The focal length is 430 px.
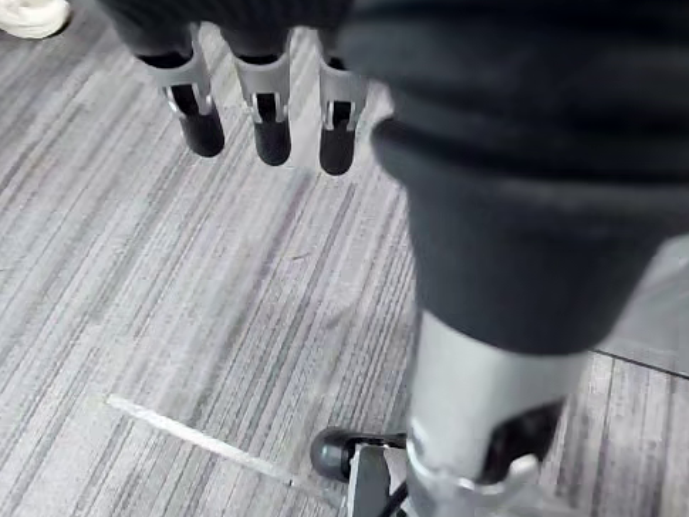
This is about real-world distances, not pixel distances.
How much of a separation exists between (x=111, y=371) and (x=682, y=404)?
67.1cm

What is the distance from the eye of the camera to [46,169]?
650 millimetres

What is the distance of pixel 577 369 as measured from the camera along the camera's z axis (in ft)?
0.293

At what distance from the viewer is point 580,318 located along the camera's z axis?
0.205ft

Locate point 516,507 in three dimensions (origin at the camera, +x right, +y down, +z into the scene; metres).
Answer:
(0.084, 0.122, 0.218)

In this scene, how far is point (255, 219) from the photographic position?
0.606 meters

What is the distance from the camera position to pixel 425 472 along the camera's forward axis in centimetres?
13.7

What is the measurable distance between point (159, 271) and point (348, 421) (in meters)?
0.318

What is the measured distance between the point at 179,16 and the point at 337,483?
0.499m

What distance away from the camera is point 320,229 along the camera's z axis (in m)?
0.595

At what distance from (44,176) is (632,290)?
2.561ft

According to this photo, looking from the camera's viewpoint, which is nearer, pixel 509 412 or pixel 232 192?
pixel 509 412

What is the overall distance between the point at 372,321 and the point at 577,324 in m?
0.483

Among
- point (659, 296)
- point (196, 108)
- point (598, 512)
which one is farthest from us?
point (598, 512)

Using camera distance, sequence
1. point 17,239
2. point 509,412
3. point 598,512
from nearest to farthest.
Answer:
point 509,412
point 598,512
point 17,239

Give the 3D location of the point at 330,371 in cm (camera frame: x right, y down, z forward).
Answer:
(-1.9, 13.6, 52.0)

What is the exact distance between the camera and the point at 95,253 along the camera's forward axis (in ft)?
1.939

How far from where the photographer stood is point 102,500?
0.474m

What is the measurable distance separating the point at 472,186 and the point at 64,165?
30.19 inches

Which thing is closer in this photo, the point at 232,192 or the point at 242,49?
the point at 242,49

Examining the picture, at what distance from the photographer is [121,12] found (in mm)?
63

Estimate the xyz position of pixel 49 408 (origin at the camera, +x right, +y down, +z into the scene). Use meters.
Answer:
(-0.361, 0.183, 0.512)
